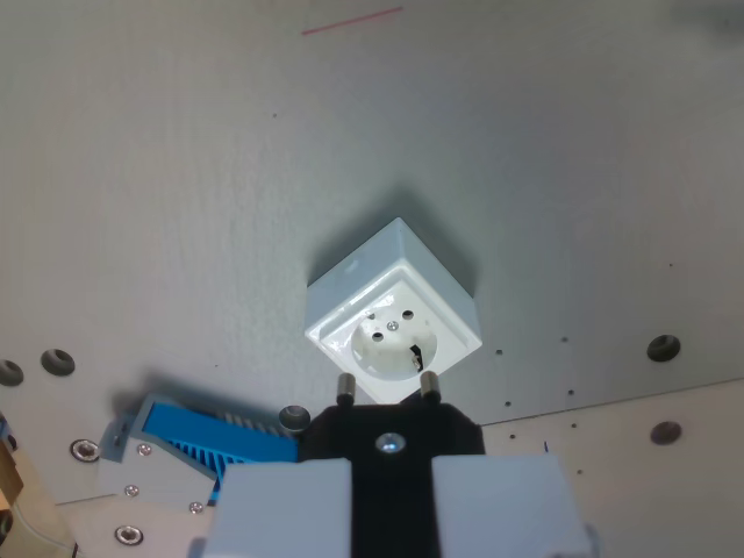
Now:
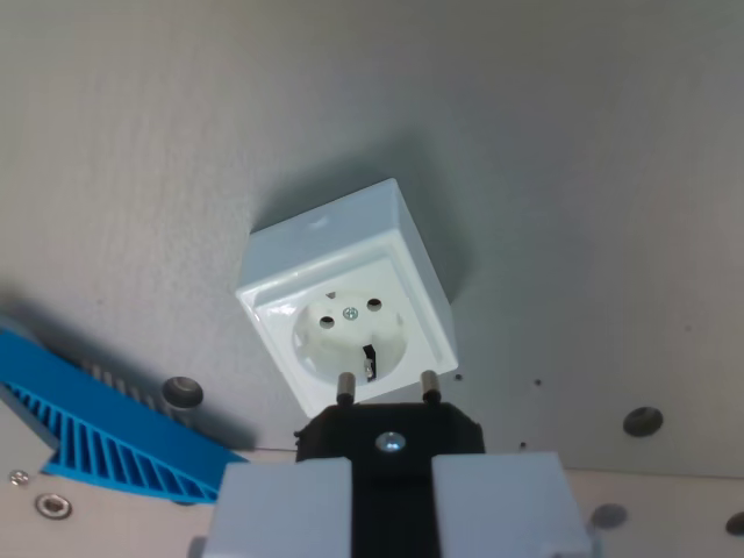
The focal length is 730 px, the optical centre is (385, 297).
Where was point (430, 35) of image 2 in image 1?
[391, 112]
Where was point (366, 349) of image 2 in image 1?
[413, 348]
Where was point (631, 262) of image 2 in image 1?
[603, 227]
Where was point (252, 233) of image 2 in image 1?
[309, 286]
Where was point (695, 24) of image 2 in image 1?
[584, 43]
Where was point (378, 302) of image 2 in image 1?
[410, 313]
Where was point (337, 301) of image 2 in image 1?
[379, 320]
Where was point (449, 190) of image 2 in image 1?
[442, 214]
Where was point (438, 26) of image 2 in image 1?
[394, 104]
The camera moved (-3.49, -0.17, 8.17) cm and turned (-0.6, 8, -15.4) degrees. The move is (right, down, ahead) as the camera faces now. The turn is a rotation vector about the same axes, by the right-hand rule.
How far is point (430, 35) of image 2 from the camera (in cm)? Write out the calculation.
In image 1: (391, 112)
Lens distortion: small
With the camera's turn undone = (391, 112) rotated by (0.6, -8, 15.4) degrees = (340, 98)
Parallax in x = 340 − 430 = -90 px
Pixels from centre = 340 − 385 = -45 px
Depth = (focal length × move right − pixels from centre × move ahead) ÷ parallax = (730 × (-3.49) − (-45) × 8.17) ÷ (-90) = (-2547.7 − (-367.65)) ÷ (-90) = -2180.05 ÷ (-90) = 24.2 cm
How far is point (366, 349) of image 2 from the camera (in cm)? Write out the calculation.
In image 1: (413, 348)
Lens distortion: small
With the camera's turn undone = (413, 348) rotated by (0.6, -8, 15.4) degrees = (298, 333)
Parallax in x = 298 − 366 = -68 px
Pixels from centre = 298 − 385 = -87 px
Depth = (focal length × move right − pixels from centre × move ahead) ÷ parallax = (730 × (-3.49) − (-87) × 8.17) ÷ (-68) = (-2547.7 − (-710.79)) ÷ (-68) = -1836.91 ÷ (-68) = 27.0 cm
